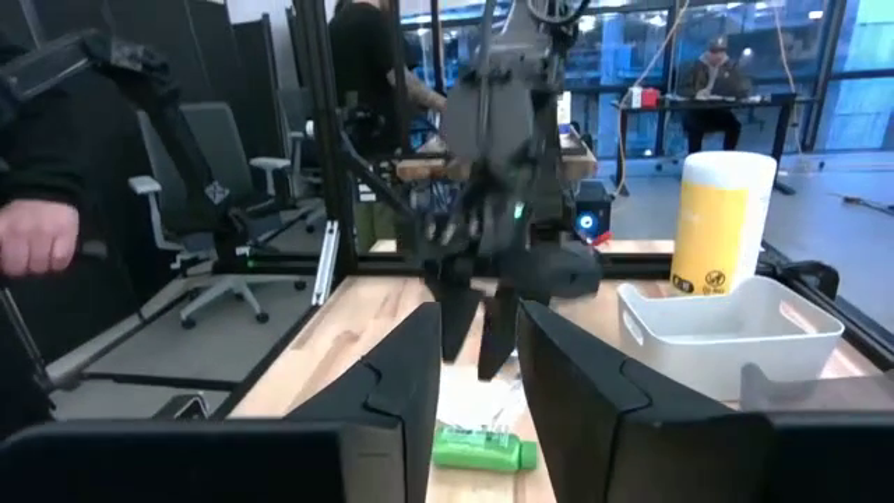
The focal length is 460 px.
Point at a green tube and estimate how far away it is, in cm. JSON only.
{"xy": [472, 449], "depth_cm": 41.0}
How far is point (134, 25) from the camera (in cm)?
232.8
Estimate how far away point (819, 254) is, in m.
2.800
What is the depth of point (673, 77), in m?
4.038
